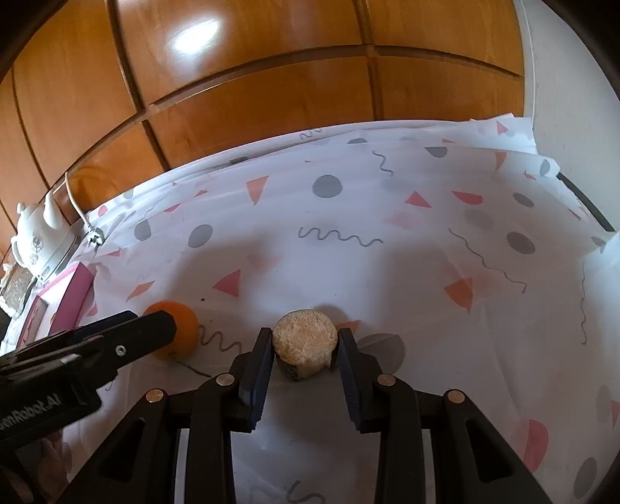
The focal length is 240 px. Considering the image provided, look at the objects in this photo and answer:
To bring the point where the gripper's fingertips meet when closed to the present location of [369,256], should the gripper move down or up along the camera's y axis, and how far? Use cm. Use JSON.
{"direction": "up", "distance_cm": 4.6}

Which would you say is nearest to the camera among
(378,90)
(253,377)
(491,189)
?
(253,377)

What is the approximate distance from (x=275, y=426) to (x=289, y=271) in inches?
4.27

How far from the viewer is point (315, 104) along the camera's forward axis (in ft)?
1.019

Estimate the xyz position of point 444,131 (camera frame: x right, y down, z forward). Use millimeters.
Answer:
(233, -231, 295)

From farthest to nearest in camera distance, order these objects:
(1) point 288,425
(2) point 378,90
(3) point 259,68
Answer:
(2) point 378,90 → (3) point 259,68 → (1) point 288,425

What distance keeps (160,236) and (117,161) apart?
272 millimetres

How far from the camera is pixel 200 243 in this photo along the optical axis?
22.6 centimetres

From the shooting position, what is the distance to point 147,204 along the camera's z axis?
0.334 m

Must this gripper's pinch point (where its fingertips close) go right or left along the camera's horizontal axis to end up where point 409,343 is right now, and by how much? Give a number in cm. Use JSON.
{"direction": "right", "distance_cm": 5.7}

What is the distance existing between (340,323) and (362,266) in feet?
0.158

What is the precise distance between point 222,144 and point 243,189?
0.182 meters

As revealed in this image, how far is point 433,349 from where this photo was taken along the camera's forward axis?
113 millimetres

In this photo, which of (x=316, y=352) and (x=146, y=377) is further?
(x=146, y=377)

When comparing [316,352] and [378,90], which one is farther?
[378,90]

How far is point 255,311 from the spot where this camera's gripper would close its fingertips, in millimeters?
45

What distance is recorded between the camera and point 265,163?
0.314 metres

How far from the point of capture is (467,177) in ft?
0.708

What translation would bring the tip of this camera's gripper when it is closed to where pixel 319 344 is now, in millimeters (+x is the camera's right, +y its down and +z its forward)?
(6, -1, -20)

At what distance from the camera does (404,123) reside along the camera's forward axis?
315 millimetres

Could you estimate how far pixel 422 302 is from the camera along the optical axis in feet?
0.444

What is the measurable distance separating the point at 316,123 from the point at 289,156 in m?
0.088

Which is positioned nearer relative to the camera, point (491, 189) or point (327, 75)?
point (491, 189)

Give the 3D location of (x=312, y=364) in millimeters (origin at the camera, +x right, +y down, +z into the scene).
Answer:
(4, 45, 107)

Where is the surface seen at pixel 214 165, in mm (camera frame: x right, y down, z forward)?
(-148, -173, 349)

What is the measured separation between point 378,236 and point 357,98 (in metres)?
0.276

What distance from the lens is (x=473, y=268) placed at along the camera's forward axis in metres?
0.142
